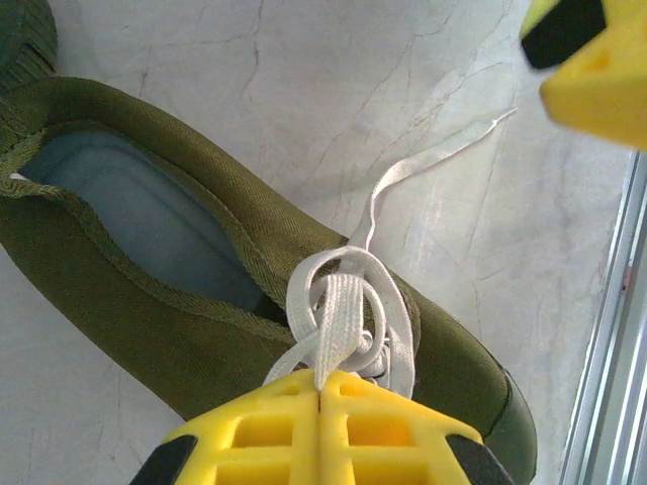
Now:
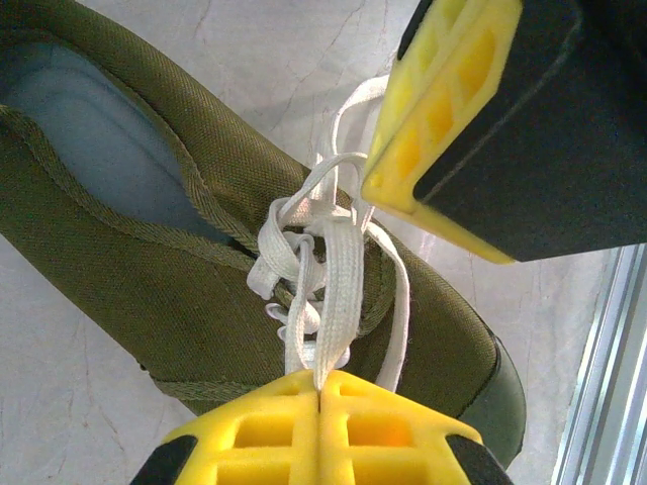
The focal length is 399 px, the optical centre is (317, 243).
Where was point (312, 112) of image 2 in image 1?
[342, 168]
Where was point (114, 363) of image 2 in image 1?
[146, 396]
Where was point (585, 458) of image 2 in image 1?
out of view
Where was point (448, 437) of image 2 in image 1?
on the gripper
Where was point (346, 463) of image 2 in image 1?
on the gripper
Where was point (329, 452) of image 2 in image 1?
on the gripper
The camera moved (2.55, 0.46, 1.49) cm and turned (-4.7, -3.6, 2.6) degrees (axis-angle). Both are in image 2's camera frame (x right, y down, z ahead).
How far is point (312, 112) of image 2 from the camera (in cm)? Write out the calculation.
Match in image 1: (342, 168)
Lens distortion: small
With the camera's turn undone = (342, 168) rotated by (4.7, 3.6, -2.6) degrees = (364, 131)
Shift in x = 364 − 312 = 52 px
Pixels from centre = 364 − 317 = 47 px
Depth = (focal length × move right − pixels from centre × move ahead) / shift = (399 × 2.55 − 47 × 1.49) / 52 = (1017.45 − 70.03) / 52 = 947.42 / 52 = 18.2 cm
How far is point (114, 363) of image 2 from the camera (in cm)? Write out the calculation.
Match in image 1: (146, 396)
Lens distortion: small
With the camera's turn undone = (146, 396) rotated by (4.7, 3.6, -2.6) degrees = (185, 363)
Shift in x = 185 − 114 = 71 px
Pixels from centre = 185 − 317 = -132 px
Depth = (focal length × move right − pixels from centre × move ahead) / shift = (399 × 2.55 − (-132) × 1.49) / 71 = (1017.45 − (-196.68)) / 71 = 1214.13 / 71 = 17.1 cm
